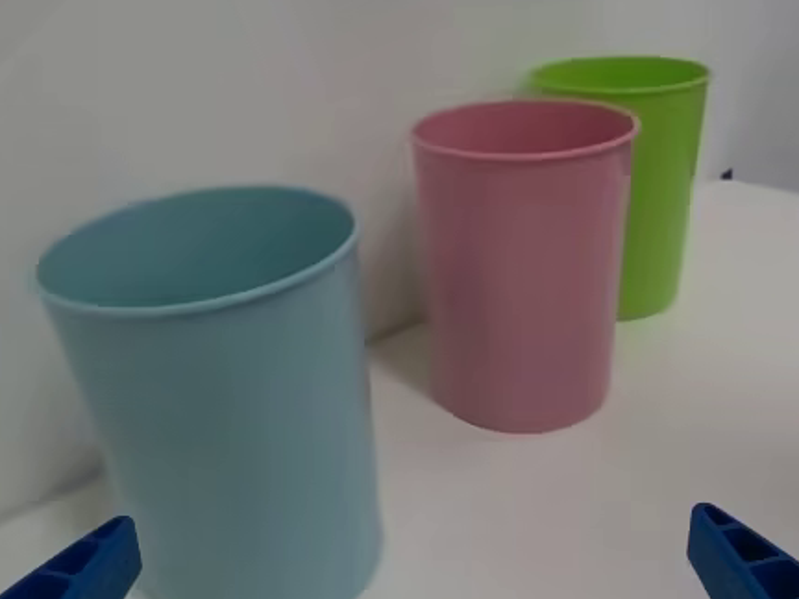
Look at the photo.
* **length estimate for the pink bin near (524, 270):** 26.8 centimetres
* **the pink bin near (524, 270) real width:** 14.3 centimetres
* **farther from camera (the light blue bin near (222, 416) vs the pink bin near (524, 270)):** the pink bin
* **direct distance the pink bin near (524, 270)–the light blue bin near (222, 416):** 24.4 centimetres
